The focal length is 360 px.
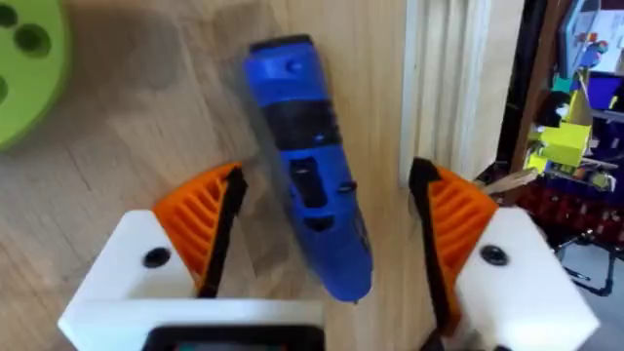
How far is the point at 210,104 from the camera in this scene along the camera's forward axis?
0.180 m

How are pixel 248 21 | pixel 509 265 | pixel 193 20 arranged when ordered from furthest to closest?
pixel 248 21
pixel 193 20
pixel 509 265

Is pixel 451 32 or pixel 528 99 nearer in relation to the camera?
pixel 451 32

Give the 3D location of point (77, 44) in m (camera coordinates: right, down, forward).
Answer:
(-0.089, -0.047, 0.133)

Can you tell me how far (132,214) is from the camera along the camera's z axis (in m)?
0.169

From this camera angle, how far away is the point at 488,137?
35.0 cm

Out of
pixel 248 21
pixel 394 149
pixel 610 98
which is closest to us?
pixel 248 21

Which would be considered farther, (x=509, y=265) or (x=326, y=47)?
(x=326, y=47)

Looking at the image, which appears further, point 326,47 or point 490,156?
point 490,156

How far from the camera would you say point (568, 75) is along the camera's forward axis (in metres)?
1.117

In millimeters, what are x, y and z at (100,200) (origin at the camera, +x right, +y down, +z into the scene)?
(-93, 13, 154)

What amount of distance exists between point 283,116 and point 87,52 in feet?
0.269

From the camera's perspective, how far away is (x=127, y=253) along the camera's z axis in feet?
0.501

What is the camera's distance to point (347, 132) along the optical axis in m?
0.268

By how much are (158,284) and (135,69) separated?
0.089 metres

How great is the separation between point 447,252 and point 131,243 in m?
0.135

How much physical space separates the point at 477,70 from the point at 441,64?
2.9 centimetres

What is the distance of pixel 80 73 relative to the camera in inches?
5.36

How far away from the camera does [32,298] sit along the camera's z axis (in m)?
0.146

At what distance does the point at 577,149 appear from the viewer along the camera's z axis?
1.151 metres

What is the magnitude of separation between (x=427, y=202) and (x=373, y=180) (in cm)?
14.4

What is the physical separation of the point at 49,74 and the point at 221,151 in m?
0.088

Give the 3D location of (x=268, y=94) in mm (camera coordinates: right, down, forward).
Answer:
(-22, -35, 166)
